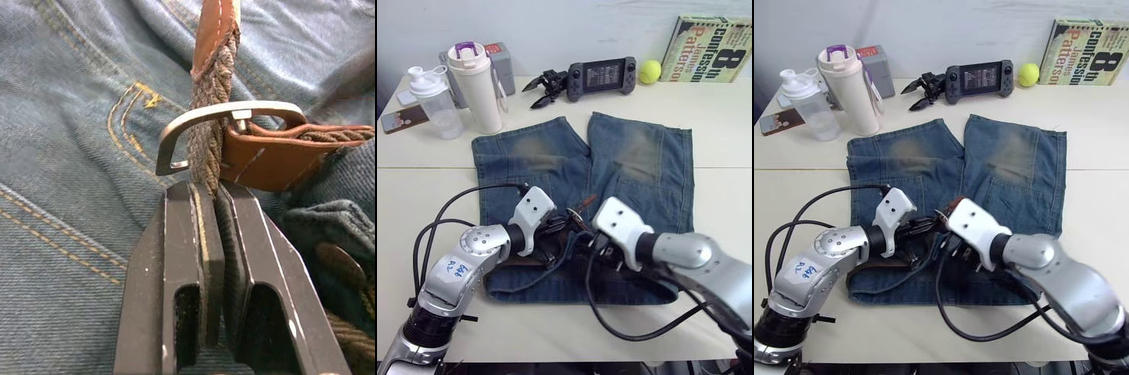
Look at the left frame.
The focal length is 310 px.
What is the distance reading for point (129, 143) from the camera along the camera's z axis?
144 mm

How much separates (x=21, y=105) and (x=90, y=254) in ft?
0.276

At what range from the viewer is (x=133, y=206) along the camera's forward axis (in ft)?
0.420

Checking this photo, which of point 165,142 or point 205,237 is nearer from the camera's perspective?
point 205,237

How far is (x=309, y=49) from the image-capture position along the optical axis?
0.199 metres

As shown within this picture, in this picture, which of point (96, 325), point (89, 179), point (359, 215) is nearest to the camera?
point (359, 215)

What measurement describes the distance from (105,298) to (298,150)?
83mm

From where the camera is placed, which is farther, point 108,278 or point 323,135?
point 108,278

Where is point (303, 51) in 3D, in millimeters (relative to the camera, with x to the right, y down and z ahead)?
(75, -88, 197)

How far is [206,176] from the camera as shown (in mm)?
86

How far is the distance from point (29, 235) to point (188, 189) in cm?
7.4

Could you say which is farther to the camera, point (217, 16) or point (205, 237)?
point (217, 16)

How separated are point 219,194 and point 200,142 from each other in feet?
0.067

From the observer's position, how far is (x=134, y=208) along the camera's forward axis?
0.128m

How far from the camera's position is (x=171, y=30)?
0.600 ft

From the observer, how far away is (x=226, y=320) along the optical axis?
0.222 ft

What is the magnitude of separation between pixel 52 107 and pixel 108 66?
0.038 metres

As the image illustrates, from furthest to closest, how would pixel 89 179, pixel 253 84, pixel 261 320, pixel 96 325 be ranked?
pixel 253 84, pixel 89 179, pixel 96 325, pixel 261 320

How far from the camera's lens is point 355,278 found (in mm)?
86

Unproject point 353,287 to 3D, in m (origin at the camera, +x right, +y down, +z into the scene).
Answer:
(0.048, 0.029, 0.088)

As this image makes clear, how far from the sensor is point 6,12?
15.9 cm

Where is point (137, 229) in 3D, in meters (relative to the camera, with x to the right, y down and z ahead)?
(-0.020, 0.017, 0.124)

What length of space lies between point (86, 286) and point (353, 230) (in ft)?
0.295
